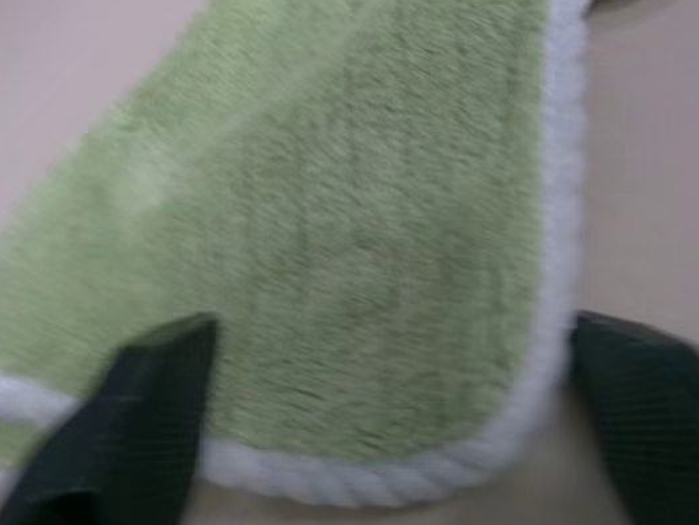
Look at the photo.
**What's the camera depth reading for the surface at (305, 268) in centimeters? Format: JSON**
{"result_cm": 10.8}

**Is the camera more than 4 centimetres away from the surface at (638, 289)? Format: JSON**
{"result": true}

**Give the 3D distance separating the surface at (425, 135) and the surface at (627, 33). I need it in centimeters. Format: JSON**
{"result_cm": 4.7}

